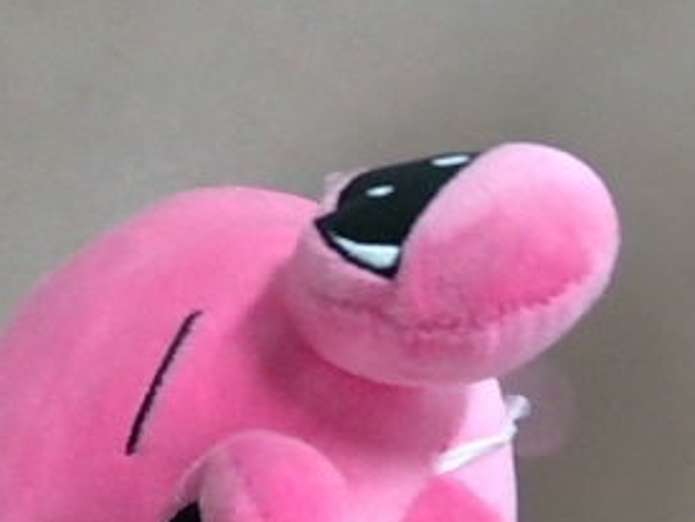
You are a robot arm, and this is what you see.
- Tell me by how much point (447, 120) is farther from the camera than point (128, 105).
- 10.3 centimetres
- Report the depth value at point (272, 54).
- 69.1 centimetres
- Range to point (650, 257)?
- 76.5 centimetres
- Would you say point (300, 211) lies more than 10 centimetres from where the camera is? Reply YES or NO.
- YES
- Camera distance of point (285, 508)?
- 13.6 centimetres
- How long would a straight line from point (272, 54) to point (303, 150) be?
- 7.5 centimetres
